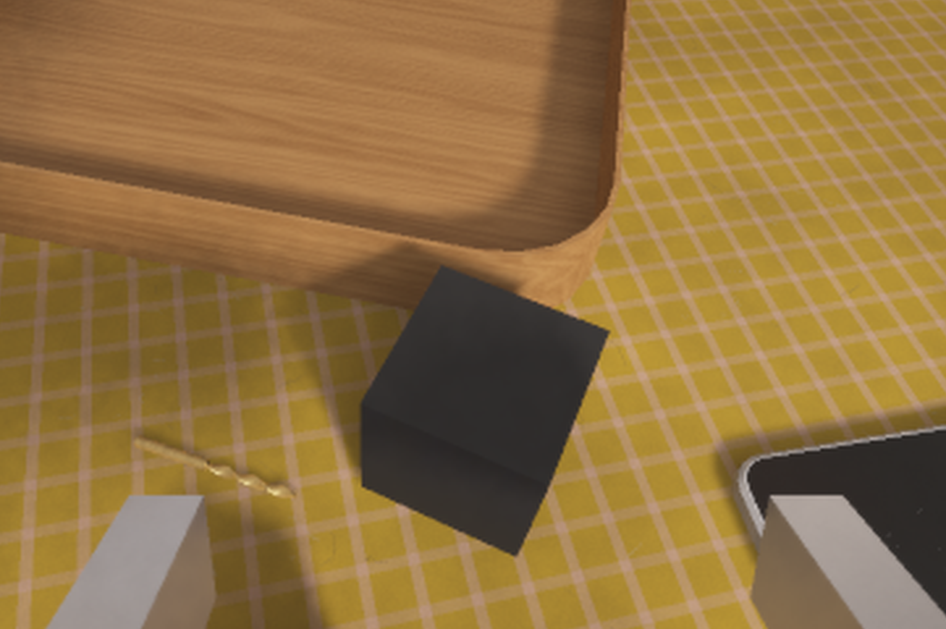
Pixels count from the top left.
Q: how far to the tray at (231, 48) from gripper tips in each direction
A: Left: 95 mm, up: 71 mm, forward: 248 mm.
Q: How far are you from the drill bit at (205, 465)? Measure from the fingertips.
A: 118 mm.
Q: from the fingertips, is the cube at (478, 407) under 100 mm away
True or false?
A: True.
